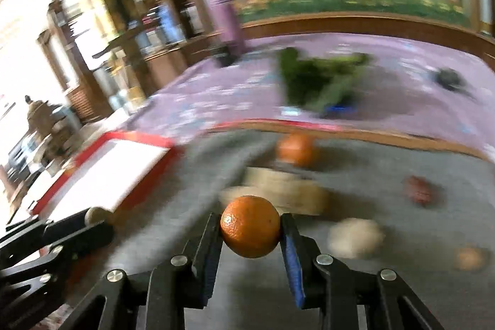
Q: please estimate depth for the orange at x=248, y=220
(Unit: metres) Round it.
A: Approximately 0.10 metres.
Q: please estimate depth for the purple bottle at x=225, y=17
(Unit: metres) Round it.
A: Approximately 0.51 metres.
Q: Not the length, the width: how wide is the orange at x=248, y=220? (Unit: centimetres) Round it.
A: Roughly 3 centimetres.
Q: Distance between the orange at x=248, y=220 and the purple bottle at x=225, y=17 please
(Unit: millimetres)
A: Looks like 604 millimetres.
